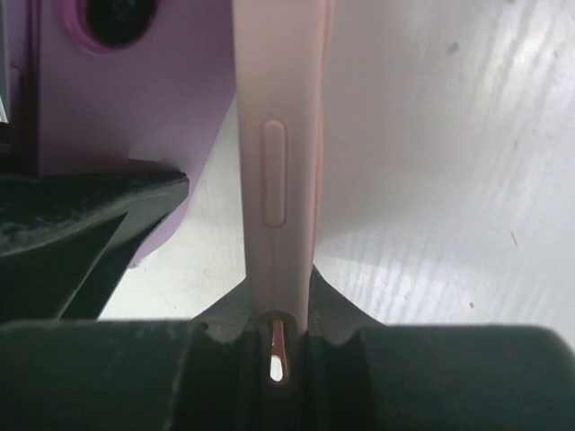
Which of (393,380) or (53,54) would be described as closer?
(393,380)

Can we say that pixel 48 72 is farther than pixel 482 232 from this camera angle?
No

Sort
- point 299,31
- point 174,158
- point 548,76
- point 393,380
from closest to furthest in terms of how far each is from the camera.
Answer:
point 393,380
point 299,31
point 548,76
point 174,158

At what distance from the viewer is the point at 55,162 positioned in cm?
7.1

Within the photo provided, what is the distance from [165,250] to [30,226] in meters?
0.14

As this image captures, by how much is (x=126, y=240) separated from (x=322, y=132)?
7.5cm

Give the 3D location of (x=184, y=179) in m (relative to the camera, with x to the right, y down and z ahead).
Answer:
(-0.038, -0.015, 0.129)

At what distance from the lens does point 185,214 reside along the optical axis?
0.17 meters

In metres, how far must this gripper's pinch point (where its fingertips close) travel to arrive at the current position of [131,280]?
0.12

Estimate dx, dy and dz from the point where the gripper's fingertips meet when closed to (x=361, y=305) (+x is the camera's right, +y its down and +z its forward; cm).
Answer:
(3.5, 2.2, 1.4)

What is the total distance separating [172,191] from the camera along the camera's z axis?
11.4cm

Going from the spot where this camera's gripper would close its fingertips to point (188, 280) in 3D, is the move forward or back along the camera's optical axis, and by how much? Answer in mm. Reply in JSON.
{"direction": "forward", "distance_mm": 46}

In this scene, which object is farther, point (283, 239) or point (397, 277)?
point (397, 277)

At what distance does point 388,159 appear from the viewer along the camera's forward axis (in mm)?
125

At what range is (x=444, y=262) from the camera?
0.14 metres

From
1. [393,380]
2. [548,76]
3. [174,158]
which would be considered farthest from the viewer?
[174,158]

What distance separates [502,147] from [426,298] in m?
0.07

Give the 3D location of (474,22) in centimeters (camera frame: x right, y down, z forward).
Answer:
(5.2, -5.6, 9.8)

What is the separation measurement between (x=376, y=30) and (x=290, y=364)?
0.322 feet

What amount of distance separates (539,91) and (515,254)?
0.06 m

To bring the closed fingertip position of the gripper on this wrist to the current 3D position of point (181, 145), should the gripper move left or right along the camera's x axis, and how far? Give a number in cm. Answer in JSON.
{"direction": "left", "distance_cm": 3.6}

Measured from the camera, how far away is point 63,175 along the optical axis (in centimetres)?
7.1

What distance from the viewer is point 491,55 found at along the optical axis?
0.328 feet

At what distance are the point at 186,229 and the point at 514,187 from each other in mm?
141

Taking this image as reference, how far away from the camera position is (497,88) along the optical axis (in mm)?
104

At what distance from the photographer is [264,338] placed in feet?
0.26

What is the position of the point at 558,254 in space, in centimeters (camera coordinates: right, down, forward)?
(9.5, 1.2, 12.2)
